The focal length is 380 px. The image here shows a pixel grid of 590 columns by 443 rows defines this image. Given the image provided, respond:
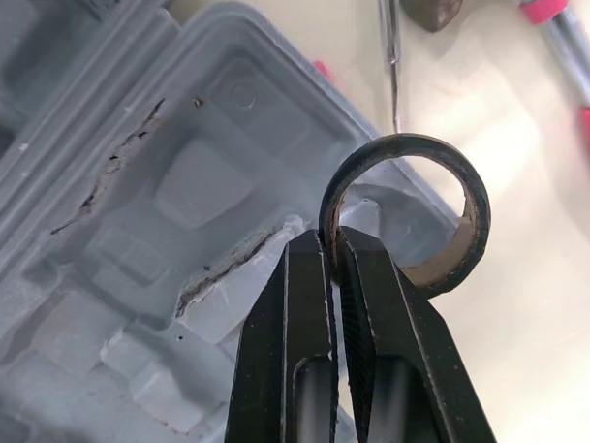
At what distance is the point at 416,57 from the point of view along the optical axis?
131 millimetres

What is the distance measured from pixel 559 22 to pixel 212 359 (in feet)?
0.565

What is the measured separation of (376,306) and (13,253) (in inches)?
4.57

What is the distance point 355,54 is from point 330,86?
0.89 inches

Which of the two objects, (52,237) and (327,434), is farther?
(52,237)

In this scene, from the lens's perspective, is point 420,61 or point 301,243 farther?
point 420,61

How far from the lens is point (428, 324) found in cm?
6.5

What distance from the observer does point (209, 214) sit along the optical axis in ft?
0.439

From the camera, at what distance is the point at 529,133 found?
0.477 ft

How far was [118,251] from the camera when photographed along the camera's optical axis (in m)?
0.135

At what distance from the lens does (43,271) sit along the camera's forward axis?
0.412 feet

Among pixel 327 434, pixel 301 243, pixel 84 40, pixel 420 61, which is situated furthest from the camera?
pixel 420 61

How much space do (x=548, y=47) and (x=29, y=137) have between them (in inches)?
6.77

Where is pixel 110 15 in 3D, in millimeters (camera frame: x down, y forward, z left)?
(-55, 99, 49)

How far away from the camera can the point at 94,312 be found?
141mm

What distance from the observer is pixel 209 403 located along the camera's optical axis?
15.8 cm

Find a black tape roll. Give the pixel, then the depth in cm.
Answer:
(468, 190), 8.6 cm

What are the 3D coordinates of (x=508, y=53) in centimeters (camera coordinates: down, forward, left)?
(-5.9, 13.3, -7.5)
